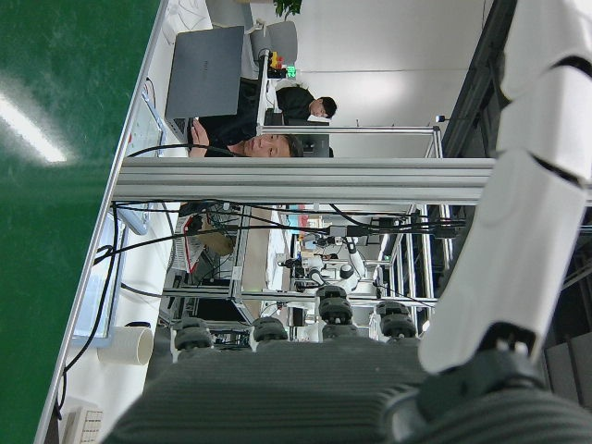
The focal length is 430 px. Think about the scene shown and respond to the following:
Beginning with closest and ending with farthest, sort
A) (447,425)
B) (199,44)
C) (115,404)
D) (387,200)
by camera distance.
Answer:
(447,425), (387,200), (115,404), (199,44)

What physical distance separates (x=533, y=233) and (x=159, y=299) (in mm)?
1241

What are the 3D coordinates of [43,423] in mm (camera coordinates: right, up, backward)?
(-215, -168, -362)

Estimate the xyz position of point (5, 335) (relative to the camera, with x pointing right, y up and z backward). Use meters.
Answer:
(-0.214, -0.081, -0.312)

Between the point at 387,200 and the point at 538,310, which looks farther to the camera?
the point at 387,200

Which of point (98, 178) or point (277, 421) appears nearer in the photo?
point (277, 421)

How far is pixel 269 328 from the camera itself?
0.695ft

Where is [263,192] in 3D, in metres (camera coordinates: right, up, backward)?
(-0.048, 0.046, -0.609)

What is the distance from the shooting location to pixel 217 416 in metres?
0.086

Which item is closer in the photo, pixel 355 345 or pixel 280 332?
pixel 355 345

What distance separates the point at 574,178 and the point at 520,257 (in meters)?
0.022

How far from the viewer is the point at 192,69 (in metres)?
1.321

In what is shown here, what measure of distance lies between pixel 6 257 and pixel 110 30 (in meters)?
0.262

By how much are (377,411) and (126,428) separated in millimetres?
51

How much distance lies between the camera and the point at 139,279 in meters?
1.110

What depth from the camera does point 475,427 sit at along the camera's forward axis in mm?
74

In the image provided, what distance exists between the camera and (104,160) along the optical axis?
1.480ft

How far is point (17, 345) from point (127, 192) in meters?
0.330

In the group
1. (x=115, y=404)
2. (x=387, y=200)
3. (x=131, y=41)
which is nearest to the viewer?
(x=131, y=41)

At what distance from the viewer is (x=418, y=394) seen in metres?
0.090

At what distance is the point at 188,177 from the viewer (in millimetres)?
616

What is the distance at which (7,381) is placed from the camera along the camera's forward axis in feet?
1.039

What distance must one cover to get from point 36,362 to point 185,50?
121.2cm
